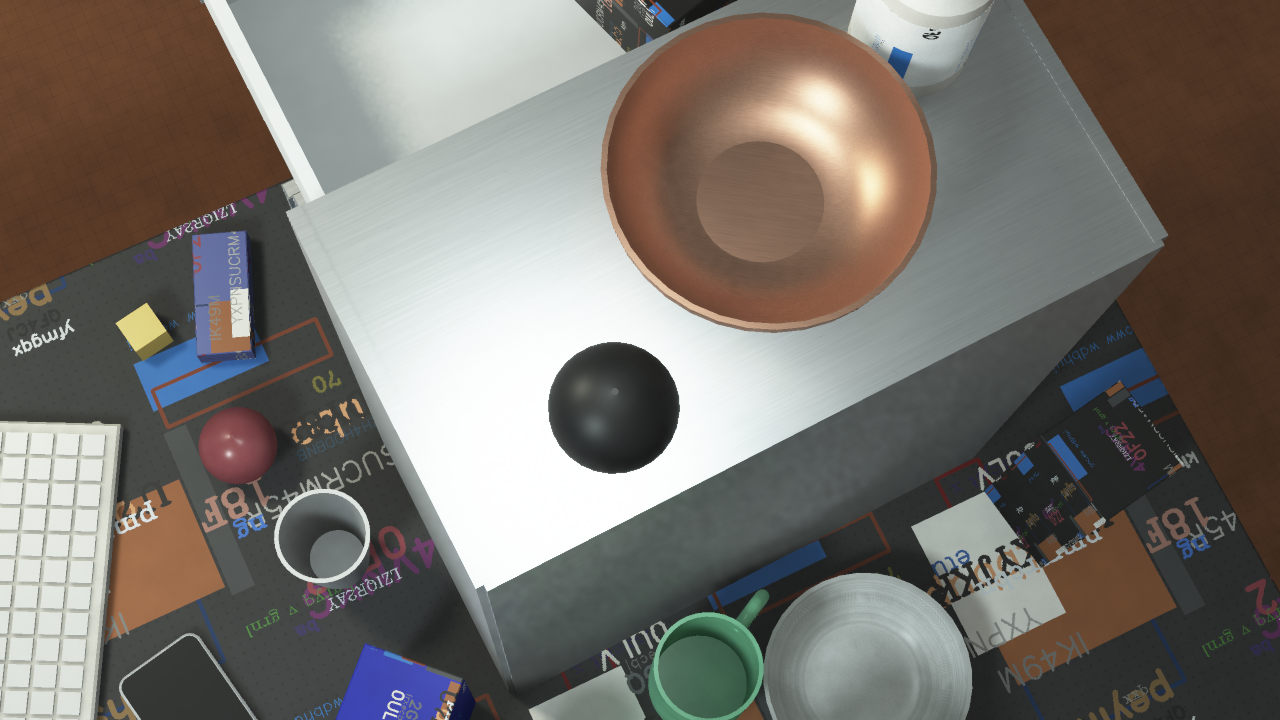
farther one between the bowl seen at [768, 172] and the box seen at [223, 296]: the box
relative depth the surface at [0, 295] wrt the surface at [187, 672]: 2.6 ft
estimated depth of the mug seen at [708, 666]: 4.8 ft
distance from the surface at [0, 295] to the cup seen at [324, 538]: 3.1 ft
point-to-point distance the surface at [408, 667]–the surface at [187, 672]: 0.8 ft
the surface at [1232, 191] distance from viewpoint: 7.6 ft
